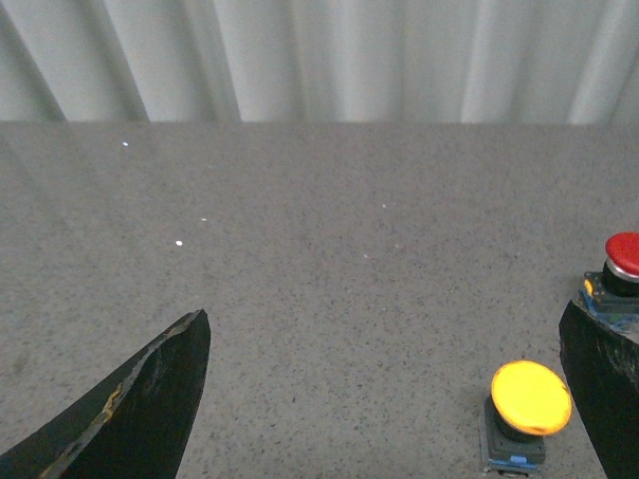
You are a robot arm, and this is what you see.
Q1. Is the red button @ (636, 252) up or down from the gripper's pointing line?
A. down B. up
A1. A.

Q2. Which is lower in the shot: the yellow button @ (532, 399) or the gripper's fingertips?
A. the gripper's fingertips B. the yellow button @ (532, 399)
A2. B.

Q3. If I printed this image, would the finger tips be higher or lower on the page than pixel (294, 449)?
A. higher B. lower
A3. A.

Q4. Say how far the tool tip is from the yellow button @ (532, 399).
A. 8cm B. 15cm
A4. B.

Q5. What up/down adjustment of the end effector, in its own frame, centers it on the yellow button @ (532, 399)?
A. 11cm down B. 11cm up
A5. A.

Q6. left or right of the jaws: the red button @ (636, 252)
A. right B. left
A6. A.

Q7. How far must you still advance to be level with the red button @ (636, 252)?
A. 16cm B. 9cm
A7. A.

